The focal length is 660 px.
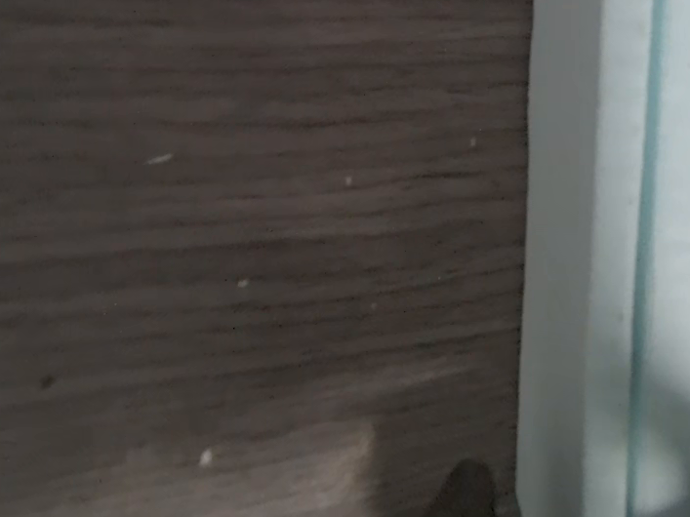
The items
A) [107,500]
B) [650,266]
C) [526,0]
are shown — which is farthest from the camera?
[107,500]

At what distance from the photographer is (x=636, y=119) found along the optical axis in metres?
0.073

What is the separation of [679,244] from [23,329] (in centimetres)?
9.6

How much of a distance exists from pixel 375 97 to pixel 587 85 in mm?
44

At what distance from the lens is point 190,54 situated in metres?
0.112

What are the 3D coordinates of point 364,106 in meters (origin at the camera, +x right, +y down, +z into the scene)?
(0.003, -0.024, 0.114)

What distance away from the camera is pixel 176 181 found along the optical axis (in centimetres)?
11.7

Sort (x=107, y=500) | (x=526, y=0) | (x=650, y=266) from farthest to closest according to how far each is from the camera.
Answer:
(x=107, y=500) > (x=526, y=0) > (x=650, y=266)

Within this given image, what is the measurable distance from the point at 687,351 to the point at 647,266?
13mm

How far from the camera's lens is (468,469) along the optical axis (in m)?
0.096

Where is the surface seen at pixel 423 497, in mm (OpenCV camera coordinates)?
(16, 41, 135)

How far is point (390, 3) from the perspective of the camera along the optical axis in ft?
0.359

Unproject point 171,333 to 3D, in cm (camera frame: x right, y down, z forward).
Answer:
(-2.4, 1.0, 12.4)

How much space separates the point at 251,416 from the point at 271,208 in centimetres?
3.3

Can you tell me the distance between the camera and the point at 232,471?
0.431 feet

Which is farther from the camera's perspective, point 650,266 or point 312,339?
point 312,339

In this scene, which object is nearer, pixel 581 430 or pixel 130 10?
pixel 581 430

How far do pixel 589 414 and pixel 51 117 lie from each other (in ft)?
0.282

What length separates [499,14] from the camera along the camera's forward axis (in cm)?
11.0

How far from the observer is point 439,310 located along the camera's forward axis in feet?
0.408

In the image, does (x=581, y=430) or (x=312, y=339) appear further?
(x=312, y=339)

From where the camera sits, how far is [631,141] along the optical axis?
74mm
